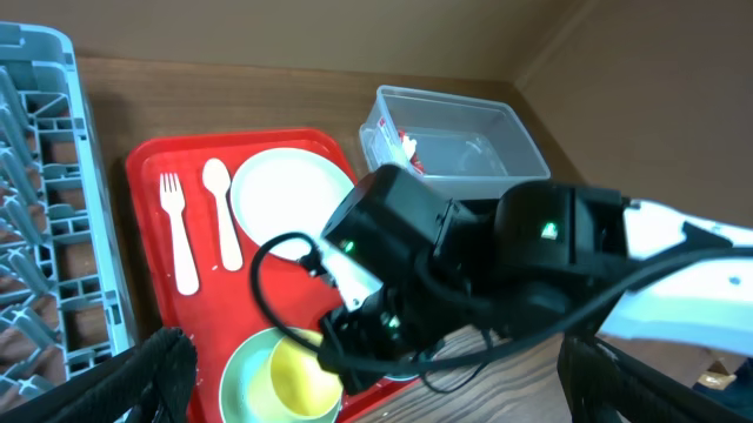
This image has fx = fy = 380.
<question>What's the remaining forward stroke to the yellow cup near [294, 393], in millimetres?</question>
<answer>177 millimetres</answer>
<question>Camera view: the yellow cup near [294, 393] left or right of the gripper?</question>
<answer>left</answer>
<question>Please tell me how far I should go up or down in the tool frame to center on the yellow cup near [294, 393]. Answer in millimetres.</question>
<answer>240 millimetres down</answer>
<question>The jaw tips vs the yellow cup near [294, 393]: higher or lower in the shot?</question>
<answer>higher</answer>
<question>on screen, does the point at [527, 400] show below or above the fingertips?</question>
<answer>below</answer>
